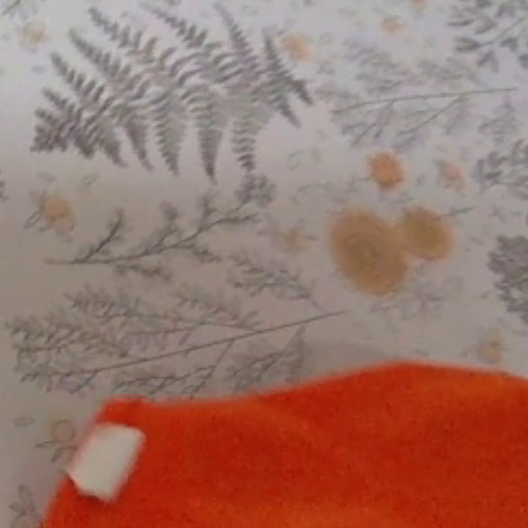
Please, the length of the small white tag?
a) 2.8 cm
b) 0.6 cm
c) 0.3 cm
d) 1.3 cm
a

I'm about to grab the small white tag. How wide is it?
2.0 cm

